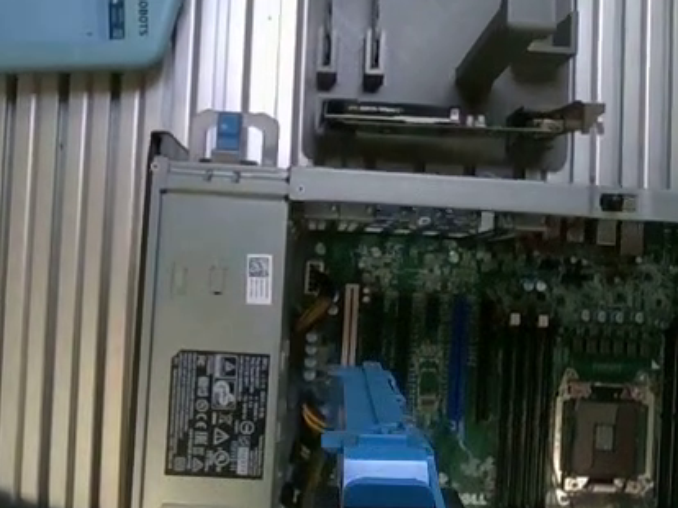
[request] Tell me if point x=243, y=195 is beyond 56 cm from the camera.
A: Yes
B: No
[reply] B
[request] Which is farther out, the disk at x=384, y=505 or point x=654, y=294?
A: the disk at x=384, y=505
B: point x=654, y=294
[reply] B
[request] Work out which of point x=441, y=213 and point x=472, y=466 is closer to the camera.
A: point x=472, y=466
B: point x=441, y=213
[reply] B
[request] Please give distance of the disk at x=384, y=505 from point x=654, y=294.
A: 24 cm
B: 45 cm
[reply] B
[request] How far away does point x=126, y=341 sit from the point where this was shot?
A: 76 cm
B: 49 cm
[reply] B
